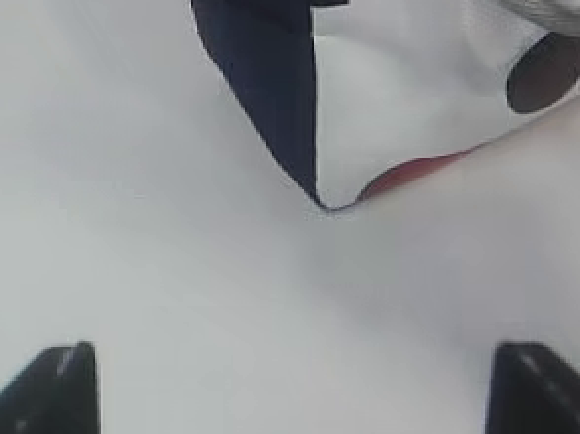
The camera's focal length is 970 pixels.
1. Determine whether the point at (64, 158) or the point at (575, 28) is closer to the camera.
point at (575, 28)
2. Determine whether the point at (172, 40) or the point at (354, 184) is closer to the camera.
point at (354, 184)
3. Determine whether the point at (249, 225) or the point at (56, 10) is closer to the camera.
point at (249, 225)
4. Looking at this photo, what's the depth of the point at (143, 150), in cm? Roughly is fine.
49
5. Measure the point at (172, 40) to the point at (64, 158), straight line. (in cm) Roughly is fine.
10
